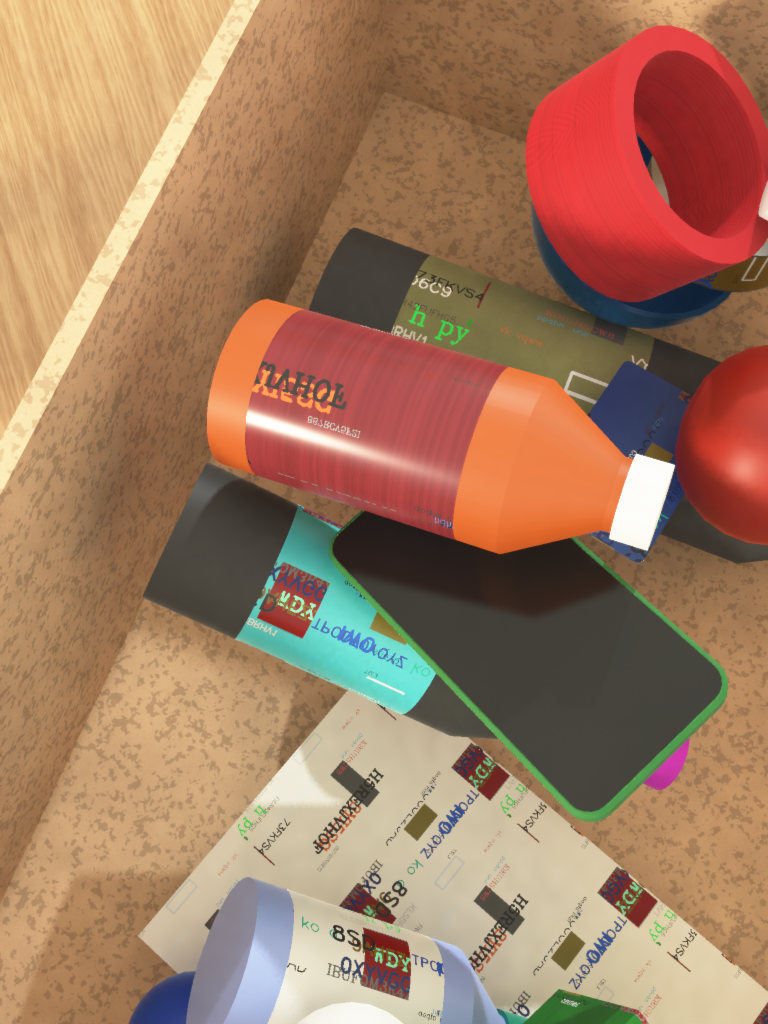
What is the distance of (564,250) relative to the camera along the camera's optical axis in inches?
17.66

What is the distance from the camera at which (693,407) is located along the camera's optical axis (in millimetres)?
455

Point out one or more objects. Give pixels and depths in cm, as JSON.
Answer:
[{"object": "bottle", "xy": [422, 435], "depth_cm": 36.6}]

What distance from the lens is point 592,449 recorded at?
36.8 cm

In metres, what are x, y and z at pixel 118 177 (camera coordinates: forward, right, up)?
(0.639, -0.151, 0.190)

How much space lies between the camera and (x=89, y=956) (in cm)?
52.1

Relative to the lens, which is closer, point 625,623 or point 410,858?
point 625,623

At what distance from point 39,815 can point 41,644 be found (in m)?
0.129

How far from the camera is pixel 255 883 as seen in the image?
17.12 inches

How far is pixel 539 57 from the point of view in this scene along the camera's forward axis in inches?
22.81

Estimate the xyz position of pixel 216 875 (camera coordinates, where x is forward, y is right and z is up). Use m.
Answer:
(0.513, -0.076, -0.165)

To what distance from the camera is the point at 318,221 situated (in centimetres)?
62.1

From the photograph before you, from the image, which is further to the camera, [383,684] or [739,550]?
[739,550]

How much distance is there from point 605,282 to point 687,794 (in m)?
0.254

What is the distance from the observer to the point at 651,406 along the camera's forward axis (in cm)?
50.5

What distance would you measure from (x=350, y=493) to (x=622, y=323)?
0.205 meters

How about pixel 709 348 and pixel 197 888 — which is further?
pixel 709 348

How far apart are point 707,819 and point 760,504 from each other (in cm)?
18.8
